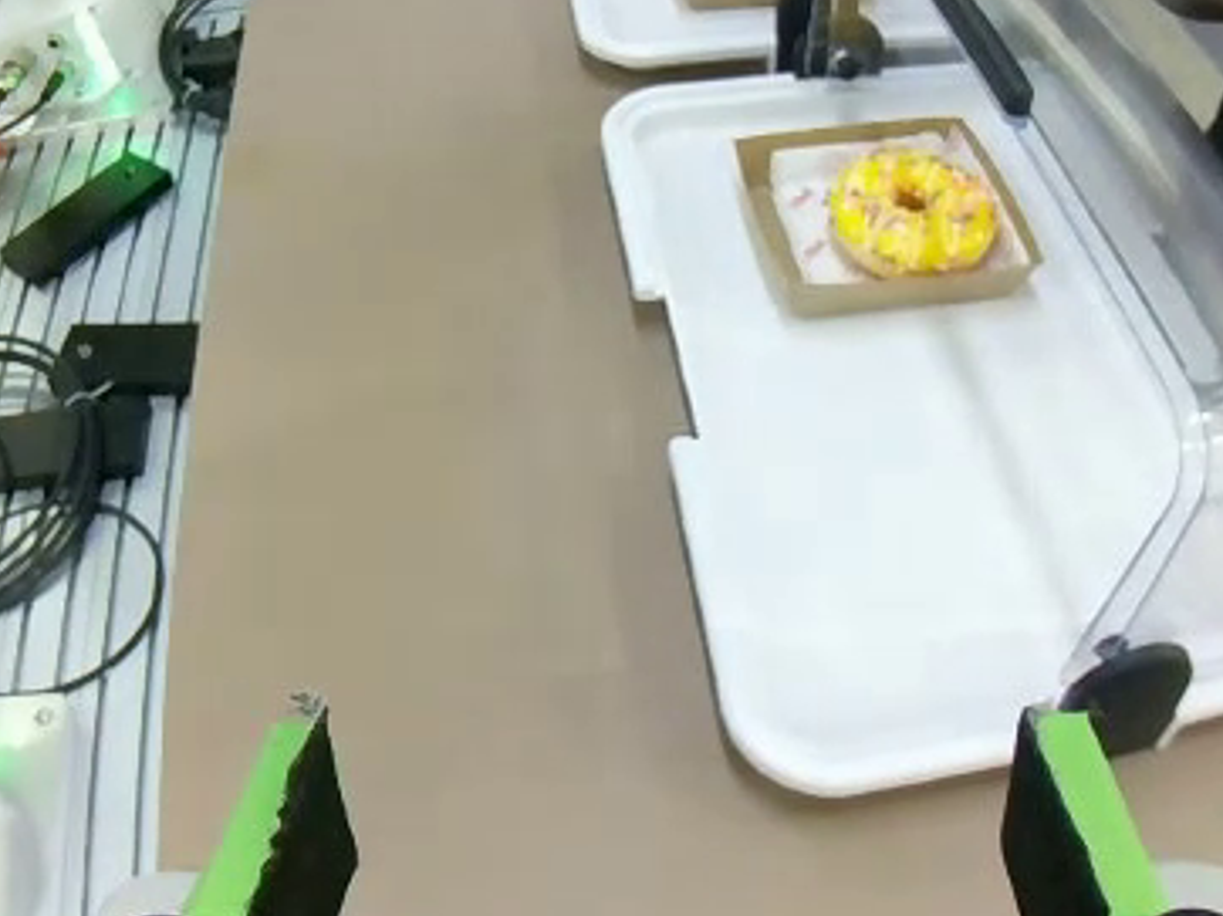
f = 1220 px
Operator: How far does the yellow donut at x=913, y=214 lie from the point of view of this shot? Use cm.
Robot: 65.0 cm
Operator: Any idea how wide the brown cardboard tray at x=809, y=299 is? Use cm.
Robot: 15.0 cm
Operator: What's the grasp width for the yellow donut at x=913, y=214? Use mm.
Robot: 91 mm
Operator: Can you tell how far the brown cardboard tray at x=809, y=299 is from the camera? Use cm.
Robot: 63.3 cm
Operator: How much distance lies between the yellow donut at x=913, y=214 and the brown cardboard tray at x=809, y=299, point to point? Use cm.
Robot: 8.0 cm
